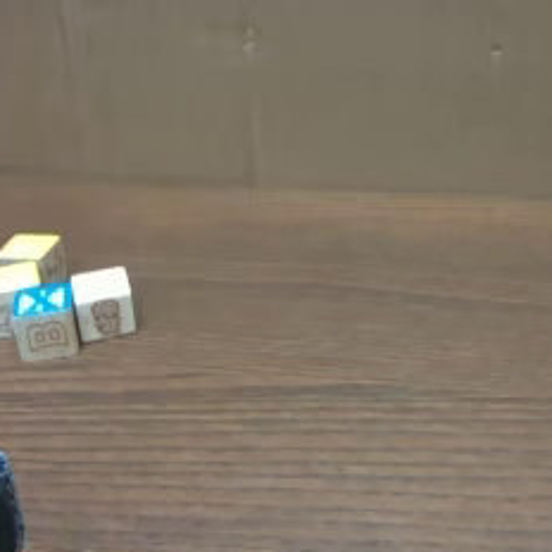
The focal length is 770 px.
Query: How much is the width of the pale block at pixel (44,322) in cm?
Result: 3.1 cm
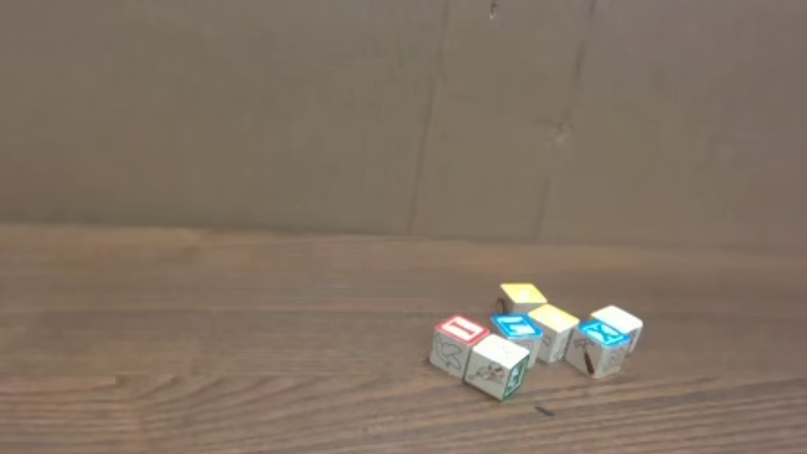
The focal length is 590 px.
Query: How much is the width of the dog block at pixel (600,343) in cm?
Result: 4.0 cm
